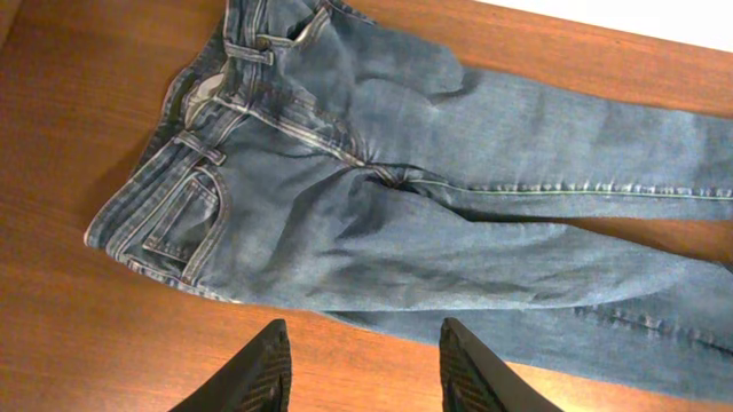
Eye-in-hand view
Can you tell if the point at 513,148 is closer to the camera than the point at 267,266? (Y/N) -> N
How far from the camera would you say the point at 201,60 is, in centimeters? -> 43.6
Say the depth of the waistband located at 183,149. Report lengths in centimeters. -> 39.8
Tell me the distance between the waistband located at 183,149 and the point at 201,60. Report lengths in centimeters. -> 11.8
